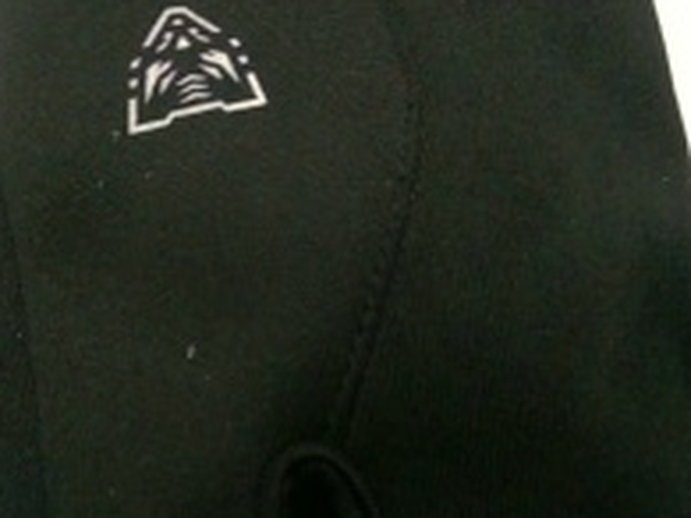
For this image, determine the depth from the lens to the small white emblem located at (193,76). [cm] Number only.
9.8
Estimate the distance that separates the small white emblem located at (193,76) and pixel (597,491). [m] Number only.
0.069
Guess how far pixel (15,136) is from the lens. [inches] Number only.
3.6
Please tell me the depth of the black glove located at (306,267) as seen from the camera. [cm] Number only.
9.1
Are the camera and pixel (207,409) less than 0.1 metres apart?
Yep.
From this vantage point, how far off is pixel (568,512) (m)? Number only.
0.087
